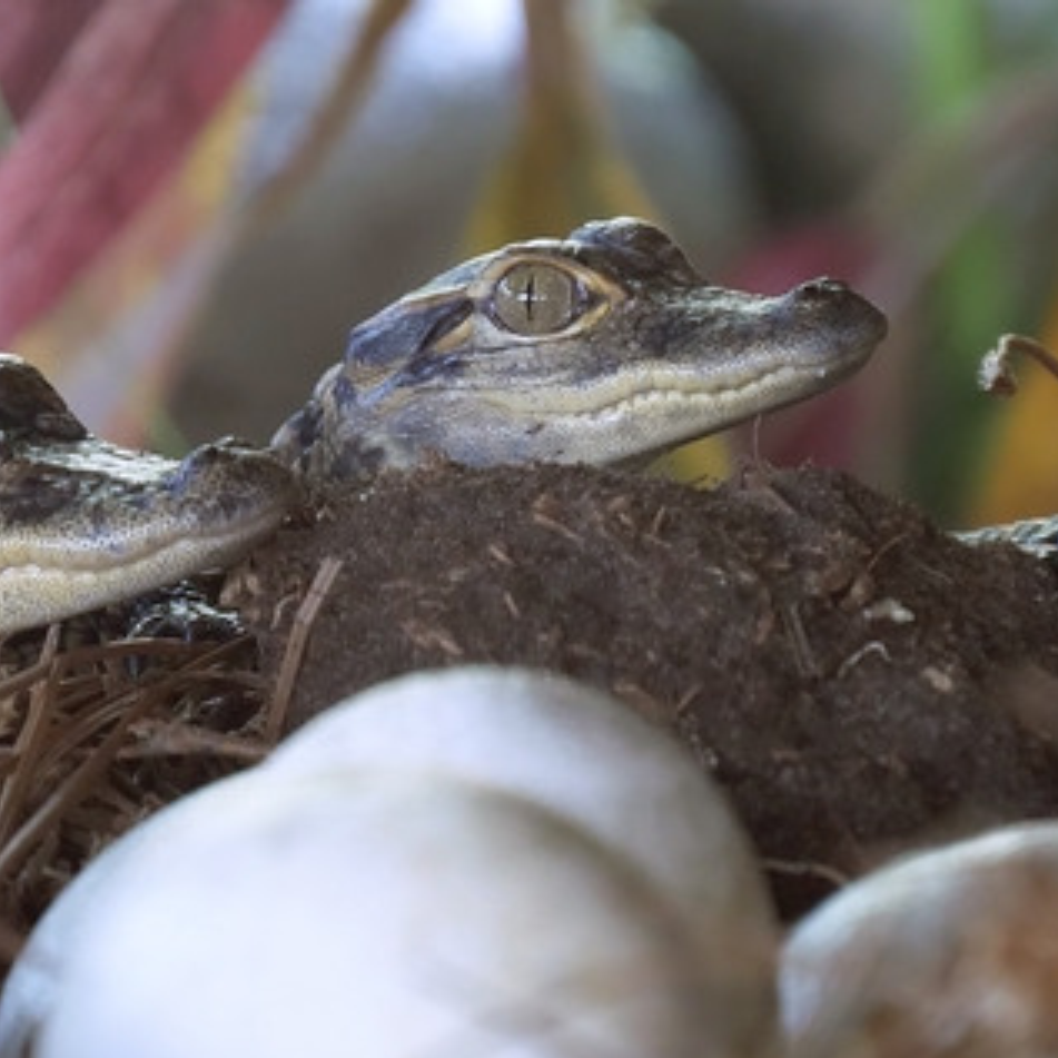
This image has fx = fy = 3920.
**From where this photo was taken, how far away is the white egg at <362, 1009>?**
Roughly 10.4 inches

**Find the depth of pixel <345, 652>.**
Roughly 13.9 inches

**In this picture, how far from the camera is pixel <205, 922>?**
Roughly 10.6 inches

**Please tell me the depth of pixel <108, 775> as seen from the camera.**
Roughly 13.8 inches

